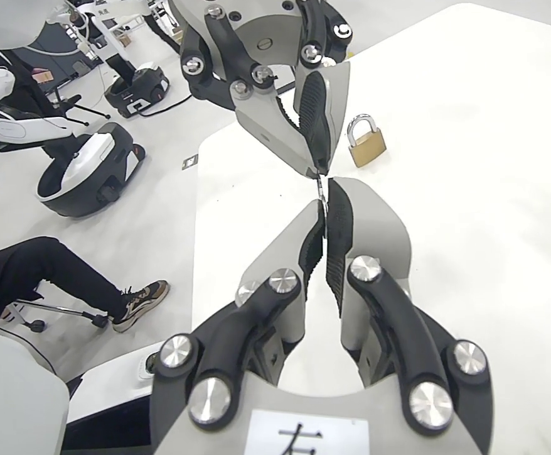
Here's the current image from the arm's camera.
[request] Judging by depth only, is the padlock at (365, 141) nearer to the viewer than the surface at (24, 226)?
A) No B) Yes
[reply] B
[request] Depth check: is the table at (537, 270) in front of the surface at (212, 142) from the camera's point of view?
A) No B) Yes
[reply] B
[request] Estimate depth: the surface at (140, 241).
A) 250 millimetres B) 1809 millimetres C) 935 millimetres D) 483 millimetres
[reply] B
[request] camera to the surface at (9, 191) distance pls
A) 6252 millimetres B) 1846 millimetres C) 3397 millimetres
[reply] C
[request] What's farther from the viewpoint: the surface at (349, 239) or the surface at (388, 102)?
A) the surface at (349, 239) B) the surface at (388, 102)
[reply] B
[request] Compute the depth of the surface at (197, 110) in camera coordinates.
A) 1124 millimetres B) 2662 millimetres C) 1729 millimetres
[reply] B
